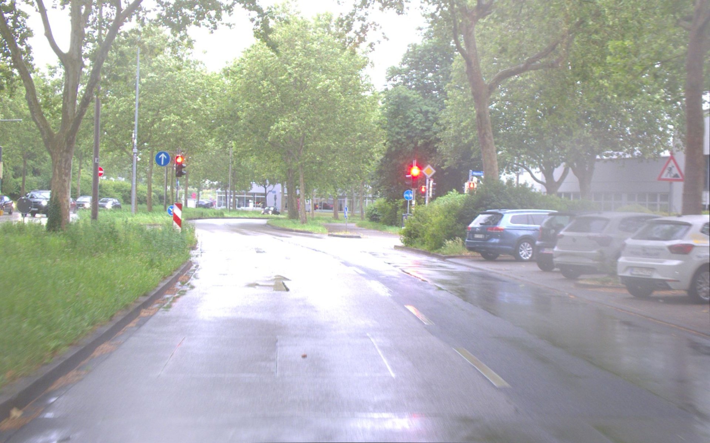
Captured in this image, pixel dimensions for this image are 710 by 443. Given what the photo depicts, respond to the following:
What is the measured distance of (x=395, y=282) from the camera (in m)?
23.0

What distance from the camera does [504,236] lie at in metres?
34.9

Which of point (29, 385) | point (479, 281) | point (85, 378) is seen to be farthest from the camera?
point (479, 281)

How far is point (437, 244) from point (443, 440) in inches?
1282

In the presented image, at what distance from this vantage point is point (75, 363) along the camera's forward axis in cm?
1087

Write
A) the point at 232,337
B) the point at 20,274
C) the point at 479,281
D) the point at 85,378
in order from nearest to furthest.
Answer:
1. the point at 85,378
2. the point at 232,337
3. the point at 20,274
4. the point at 479,281

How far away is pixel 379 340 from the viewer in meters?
13.5

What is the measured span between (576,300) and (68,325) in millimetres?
16569

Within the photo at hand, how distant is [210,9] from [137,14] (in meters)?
6.66

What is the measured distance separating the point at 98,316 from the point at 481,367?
160 inches

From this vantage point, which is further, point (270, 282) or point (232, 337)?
point (270, 282)

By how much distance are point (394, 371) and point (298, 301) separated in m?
7.63

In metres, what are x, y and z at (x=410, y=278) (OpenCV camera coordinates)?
(1.14, 1.20, 24.84)

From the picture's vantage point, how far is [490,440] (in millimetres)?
7748

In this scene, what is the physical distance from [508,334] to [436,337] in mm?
969

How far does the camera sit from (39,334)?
10.4m

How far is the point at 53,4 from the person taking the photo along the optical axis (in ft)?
125

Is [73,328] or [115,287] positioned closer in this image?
[73,328]

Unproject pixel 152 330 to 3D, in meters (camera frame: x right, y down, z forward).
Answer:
(-2.21, 1.24, 13.97)

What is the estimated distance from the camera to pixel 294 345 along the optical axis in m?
12.7

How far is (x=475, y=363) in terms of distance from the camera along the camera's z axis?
1158 centimetres

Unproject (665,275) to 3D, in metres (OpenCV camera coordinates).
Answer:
(5.09, 0.95, 20.65)

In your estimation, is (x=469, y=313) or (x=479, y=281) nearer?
(x=469, y=313)
